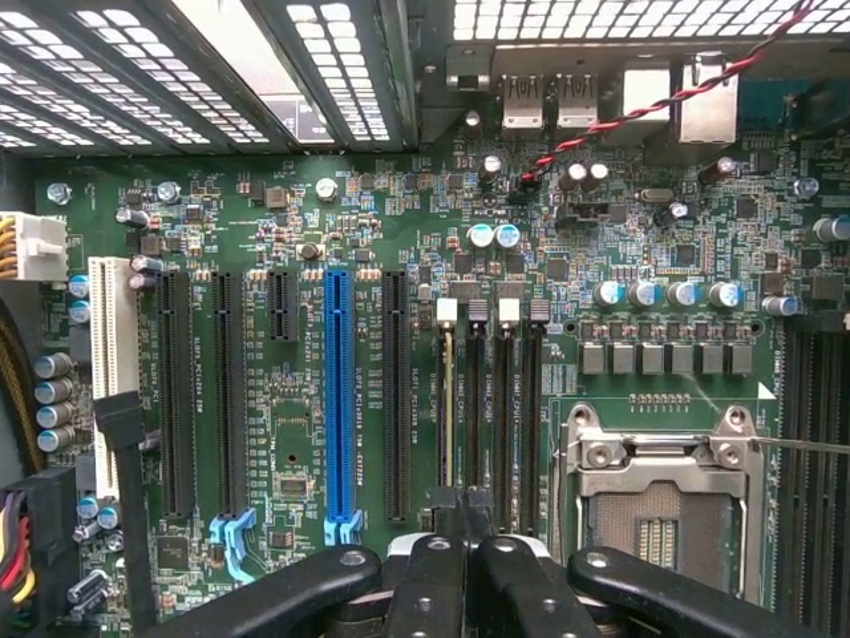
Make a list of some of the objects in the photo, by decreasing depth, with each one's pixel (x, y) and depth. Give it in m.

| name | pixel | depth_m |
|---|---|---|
| silver cylindrical capacitor | [94, 581] | 0.196 |
| silver cylindrical capacitor | [49, 440] | 0.190 |
| silver cylindrical capacitor | [56, 364] | 0.190 |
| silver cylindrical capacitor | [49, 416] | 0.190 |
| black PCIe slot | [175, 364] | 0.189 |
| silver cylindrical capacitor | [51, 391] | 0.189 |
| silver cylindrical capacitor | [138, 219] | 0.186 |
| blue PCIe slot | [341, 520] | 0.185 |
| black PCIe slot | [396, 327] | 0.185 |
| black PCIe slot | [227, 291] | 0.183 |
| black RAM slot | [283, 305] | 0.183 |
| silver cylindrical capacitor | [774, 306] | 0.182 |
| white PCI slot | [113, 303] | 0.180 |
| silver cylindrical capacitor | [607, 293] | 0.180 |
| silver cylindrical capacitor | [642, 294] | 0.180 |
| silver cylindrical capacitor | [680, 294] | 0.179 |
| silver cylindrical capacitor | [725, 294] | 0.179 |
| silver cylindrical capacitor | [830, 230] | 0.178 |
| silver cylindrical capacitor | [489, 172] | 0.177 |
| silver cylindrical capacitor | [723, 168] | 0.173 |

